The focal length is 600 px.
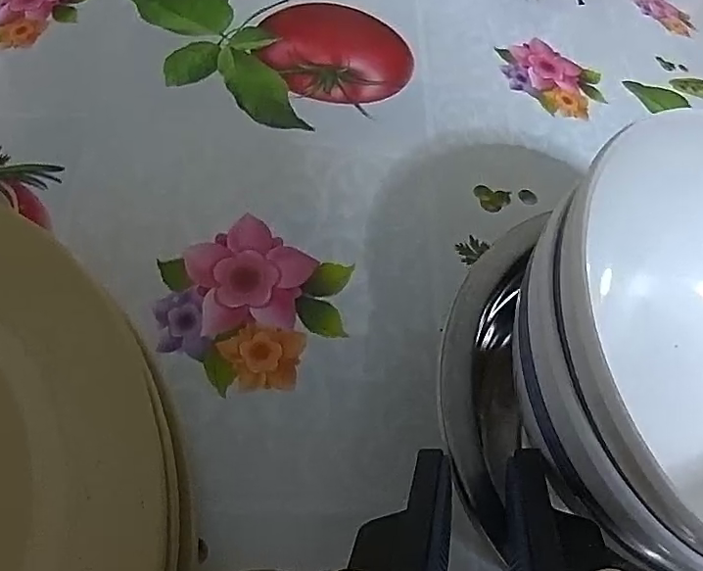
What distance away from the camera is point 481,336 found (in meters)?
0.135

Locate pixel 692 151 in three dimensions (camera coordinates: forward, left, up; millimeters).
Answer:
(123, -79, 33)

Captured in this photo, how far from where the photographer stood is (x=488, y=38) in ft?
0.870

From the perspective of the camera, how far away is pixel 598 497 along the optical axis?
96 mm

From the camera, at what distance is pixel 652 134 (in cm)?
11.9

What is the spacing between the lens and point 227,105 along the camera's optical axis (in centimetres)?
21.0

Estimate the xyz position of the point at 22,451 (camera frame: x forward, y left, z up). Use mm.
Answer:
(117, 75, -35)

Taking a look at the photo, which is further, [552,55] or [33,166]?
[552,55]

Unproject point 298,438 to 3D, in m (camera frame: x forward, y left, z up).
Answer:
(0.157, 0.015, -0.040)

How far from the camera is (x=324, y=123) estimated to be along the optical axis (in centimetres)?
21.4

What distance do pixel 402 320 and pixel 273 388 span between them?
0.045 meters

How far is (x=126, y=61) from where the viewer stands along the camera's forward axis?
211mm

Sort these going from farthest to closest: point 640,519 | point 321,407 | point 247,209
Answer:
point 247,209, point 321,407, point 640,519

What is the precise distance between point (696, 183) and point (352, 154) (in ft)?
0.388

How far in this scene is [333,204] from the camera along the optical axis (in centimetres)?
19.7

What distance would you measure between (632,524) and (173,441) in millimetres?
100

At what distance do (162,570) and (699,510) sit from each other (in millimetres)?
102

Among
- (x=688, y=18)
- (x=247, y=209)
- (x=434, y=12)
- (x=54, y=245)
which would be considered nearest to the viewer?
(x=54, y=245)

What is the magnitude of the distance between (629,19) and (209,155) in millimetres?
276

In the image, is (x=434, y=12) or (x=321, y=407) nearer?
(x=321, y=407)

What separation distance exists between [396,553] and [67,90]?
0.196 metres

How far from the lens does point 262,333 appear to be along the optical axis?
17.0 centimetres

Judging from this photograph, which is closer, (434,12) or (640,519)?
(640,519)
